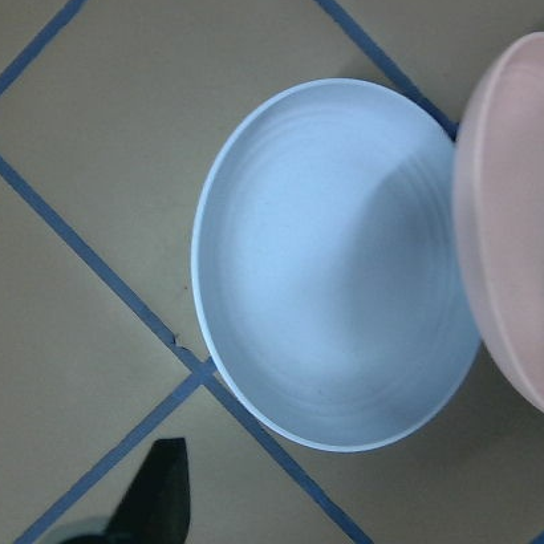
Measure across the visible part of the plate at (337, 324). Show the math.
Physical span: about 19.6 cm
Opposite edges: (305, 83), (354, 450)
Span in pixels = sqrt((354 - 305)^2 + (450 - 83)^2) = 370 px
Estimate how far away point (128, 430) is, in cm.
43.5
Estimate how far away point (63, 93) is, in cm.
41.6
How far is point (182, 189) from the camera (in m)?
0.417
